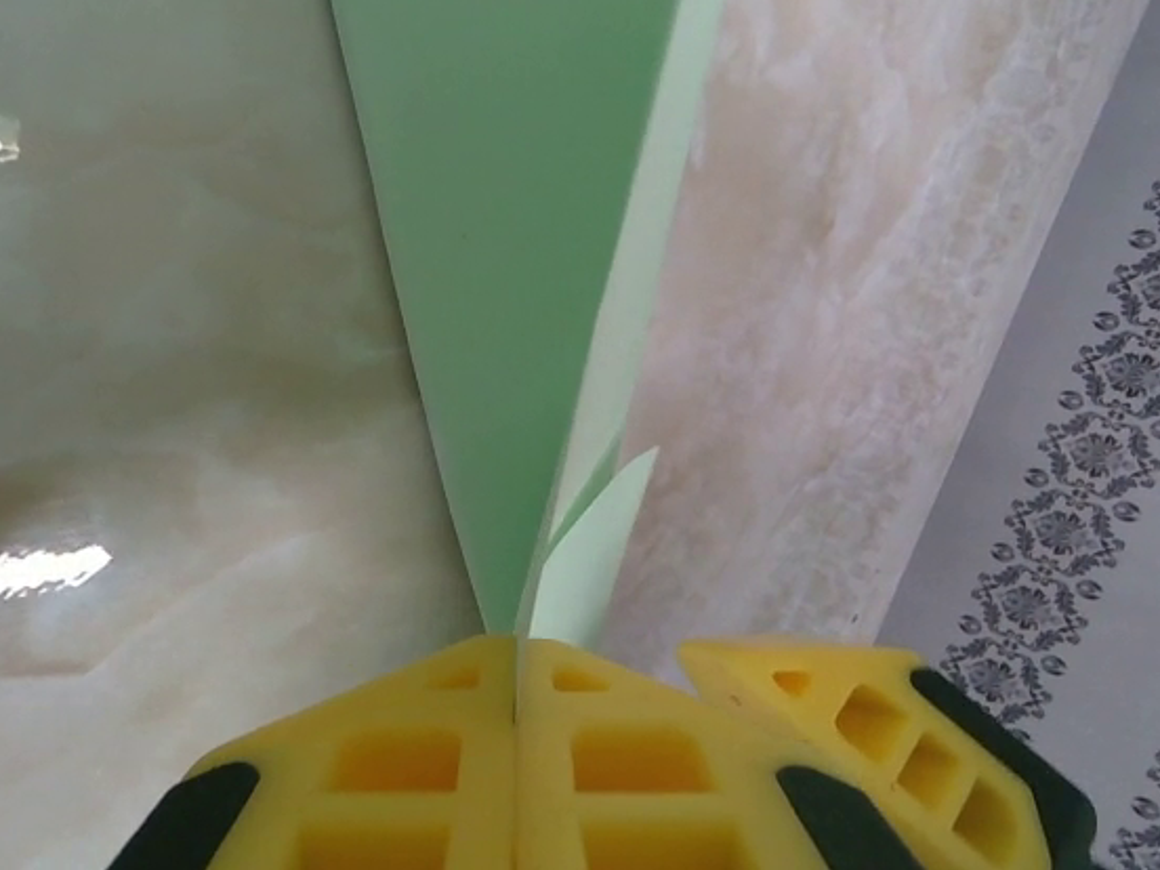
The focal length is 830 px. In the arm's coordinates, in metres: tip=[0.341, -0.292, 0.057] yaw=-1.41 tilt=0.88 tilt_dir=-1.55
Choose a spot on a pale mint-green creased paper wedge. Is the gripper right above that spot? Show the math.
Pale mint-green creased paper wedge: at (528, 11)
Going straight down, the gripper lands at: (288, 515)
Error right in the picture: about 0.047 m
Error up in the picture: about 0.060 m
Picture right, in the arm's axes = (cos(yaw), sin(yaw)) = (cos(-1.41), sin(-1.41)) = (0.160, -0.987)
Picture up, in the arm's axes = (-sin(yaw), cos(yaw)) = (0.987, 0.160)
Move = error right * picture right + error up * picture up = 0.047 * (0.160, -0.987) + 0.060 * (0.987, 0.160) = (0.067, -0.037) m
Goal = tip + move = (0.341, -0.292) + (0.067, -0.037) = (0.408, -0.329) m
Distance to move = sqrt(0.067^2 + (-0.037)^2) = 0.077 m
Lined up (within 0.02 m)? 0.077 >= 0.02, so no
